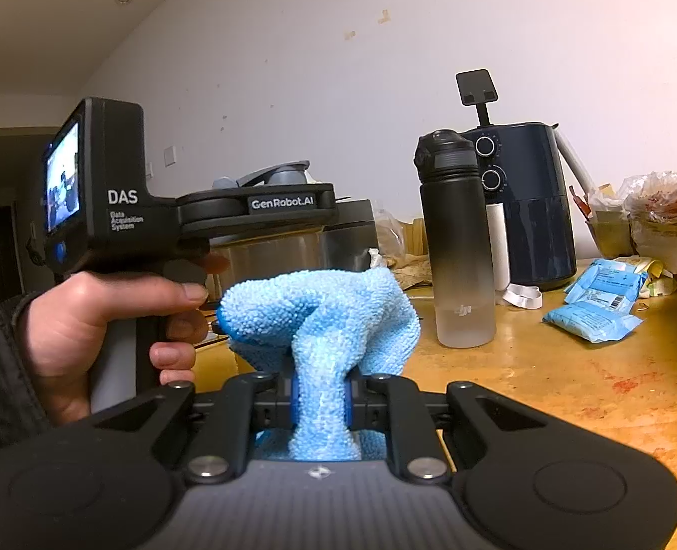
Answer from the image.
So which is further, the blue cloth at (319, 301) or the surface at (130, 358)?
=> The surface at (130, 358)
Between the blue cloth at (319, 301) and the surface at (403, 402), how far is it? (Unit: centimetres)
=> 3.9 cm
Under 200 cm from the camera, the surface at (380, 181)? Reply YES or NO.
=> YES
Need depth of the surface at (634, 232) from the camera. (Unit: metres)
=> 0.460 m
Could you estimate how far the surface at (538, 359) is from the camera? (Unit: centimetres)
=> 33.5 cm
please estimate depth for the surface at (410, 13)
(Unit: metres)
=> 0.981 m
